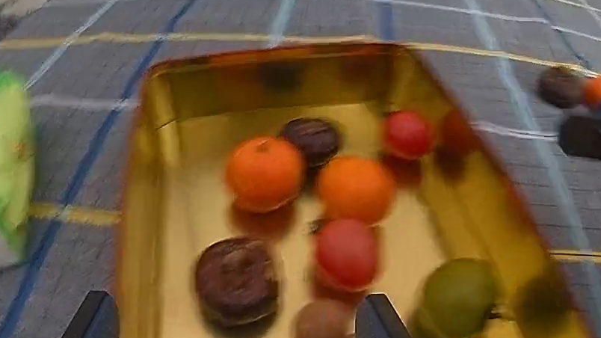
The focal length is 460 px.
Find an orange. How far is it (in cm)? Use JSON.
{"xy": [264, 170], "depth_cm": 23.1}
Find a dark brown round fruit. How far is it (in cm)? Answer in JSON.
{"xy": [235, 272], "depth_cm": 19.5}
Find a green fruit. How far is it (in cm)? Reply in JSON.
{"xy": [459, 299], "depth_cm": 16.9}
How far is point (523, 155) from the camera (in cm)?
26.8
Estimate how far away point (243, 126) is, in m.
0.30
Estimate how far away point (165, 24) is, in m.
0.43
